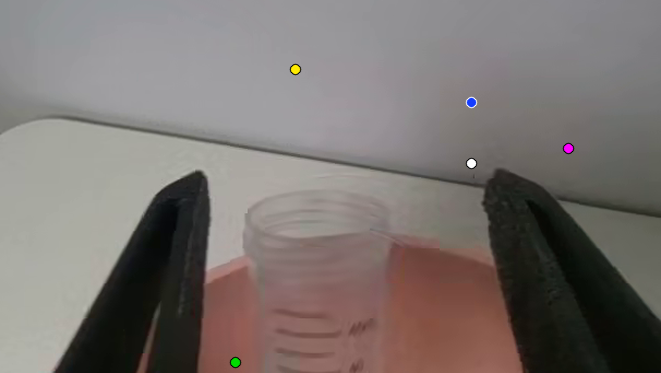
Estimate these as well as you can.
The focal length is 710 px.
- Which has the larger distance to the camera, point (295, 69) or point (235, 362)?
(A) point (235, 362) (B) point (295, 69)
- (B)
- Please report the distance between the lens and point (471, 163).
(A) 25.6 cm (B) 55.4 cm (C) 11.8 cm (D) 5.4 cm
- (A)
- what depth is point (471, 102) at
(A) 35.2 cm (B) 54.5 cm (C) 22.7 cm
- (C)
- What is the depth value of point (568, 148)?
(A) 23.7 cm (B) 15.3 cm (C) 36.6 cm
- (A)
